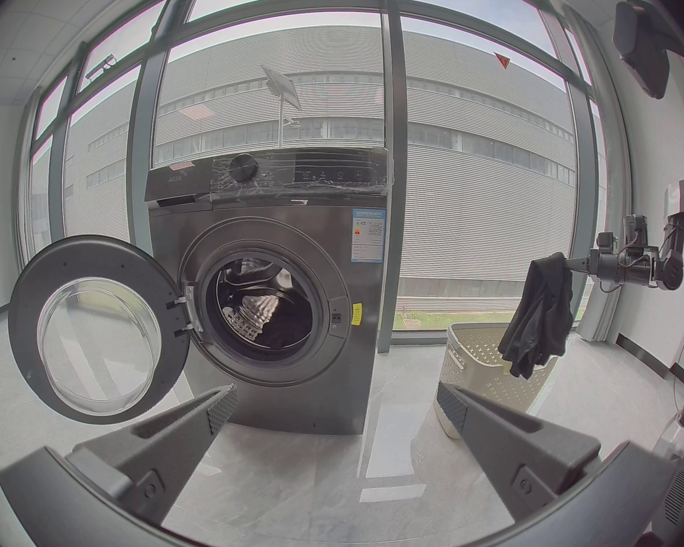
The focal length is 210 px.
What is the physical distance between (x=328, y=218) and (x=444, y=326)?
1.111 meters

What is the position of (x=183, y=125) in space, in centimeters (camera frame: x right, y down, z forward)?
(-89.2, -85.8, 87.4)

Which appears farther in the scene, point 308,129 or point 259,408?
point 308,129

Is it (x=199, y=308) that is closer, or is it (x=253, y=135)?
(x=199, y=308)

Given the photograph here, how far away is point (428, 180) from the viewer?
0.953 m

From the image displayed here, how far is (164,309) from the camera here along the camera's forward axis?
0.400m

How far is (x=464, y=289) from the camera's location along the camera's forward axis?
3.712 feet

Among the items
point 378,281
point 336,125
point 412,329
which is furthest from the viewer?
point 412,329

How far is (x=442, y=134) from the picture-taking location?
0.881m

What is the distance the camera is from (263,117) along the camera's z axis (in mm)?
888

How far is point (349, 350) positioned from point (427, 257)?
2.496ft

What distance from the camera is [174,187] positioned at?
38.7 cm

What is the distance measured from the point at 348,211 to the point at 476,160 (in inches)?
38.00

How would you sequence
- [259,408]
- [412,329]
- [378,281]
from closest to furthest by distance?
[378,281] < [259,408] < [412,329]

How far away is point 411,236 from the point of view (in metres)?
1.034

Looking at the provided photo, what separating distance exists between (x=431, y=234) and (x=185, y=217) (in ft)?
3.373

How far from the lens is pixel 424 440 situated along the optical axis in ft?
1.902

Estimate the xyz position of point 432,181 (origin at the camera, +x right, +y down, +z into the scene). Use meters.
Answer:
(0.445, -0.451, 0.954)

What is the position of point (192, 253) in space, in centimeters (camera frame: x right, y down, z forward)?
(-35.6, -5.0, 43.9)

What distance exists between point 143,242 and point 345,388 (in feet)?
4.475

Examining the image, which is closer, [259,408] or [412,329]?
[259,408]

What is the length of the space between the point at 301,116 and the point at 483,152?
941 mm

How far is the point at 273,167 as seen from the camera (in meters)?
0.389
